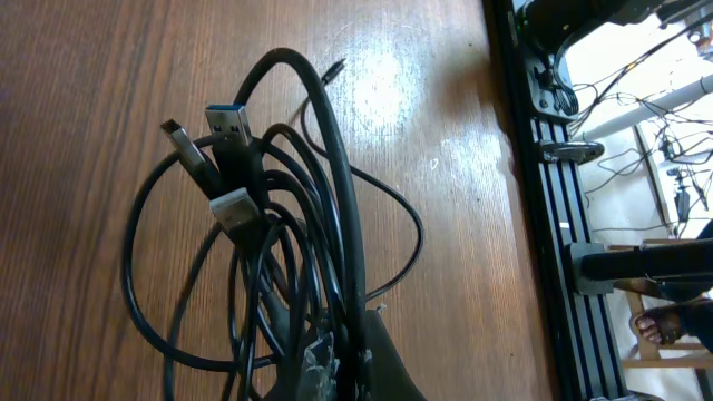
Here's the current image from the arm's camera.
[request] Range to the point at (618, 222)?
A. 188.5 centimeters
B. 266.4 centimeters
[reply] A
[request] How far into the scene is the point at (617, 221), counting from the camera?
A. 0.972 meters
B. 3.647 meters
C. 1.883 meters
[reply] C
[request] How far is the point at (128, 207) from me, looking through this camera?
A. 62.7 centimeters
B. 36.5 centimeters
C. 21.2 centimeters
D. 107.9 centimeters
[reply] C
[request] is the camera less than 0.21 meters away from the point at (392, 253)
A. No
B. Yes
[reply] A
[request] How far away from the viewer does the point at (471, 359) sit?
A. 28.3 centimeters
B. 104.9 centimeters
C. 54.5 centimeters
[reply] A
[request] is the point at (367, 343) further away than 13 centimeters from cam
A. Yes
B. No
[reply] B
